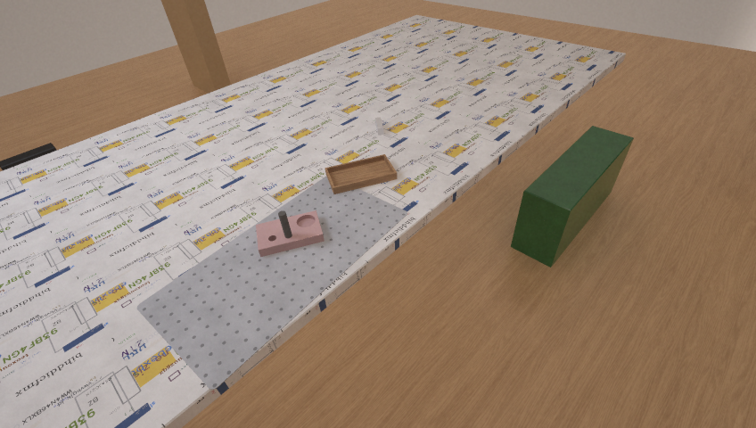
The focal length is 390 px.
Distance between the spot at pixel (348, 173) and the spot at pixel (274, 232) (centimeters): 23.1
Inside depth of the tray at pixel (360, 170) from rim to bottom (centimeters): 1.3
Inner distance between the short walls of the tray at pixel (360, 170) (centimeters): 13.3
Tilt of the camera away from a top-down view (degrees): 49
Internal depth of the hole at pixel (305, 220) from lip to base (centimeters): 0.9
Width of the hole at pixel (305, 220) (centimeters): 3.5
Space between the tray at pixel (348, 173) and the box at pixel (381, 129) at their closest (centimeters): 12.0
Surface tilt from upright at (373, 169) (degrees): 90
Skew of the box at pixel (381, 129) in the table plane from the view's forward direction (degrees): 4
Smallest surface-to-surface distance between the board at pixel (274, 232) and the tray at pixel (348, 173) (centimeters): 7.5
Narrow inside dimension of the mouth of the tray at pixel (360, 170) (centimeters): 7.1
